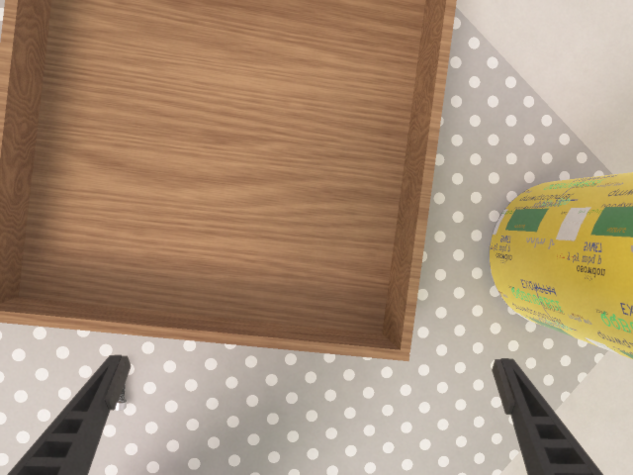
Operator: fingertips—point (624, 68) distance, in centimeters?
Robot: 23.8
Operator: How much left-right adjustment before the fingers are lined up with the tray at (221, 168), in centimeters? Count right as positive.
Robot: -4.5
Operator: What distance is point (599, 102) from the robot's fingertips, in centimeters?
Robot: 21.9
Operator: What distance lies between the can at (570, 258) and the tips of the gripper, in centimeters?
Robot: 10.9
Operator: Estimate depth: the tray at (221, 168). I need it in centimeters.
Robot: 24.8
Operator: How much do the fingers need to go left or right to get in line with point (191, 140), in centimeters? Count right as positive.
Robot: -5.8
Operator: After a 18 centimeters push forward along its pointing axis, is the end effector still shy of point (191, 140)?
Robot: Nope
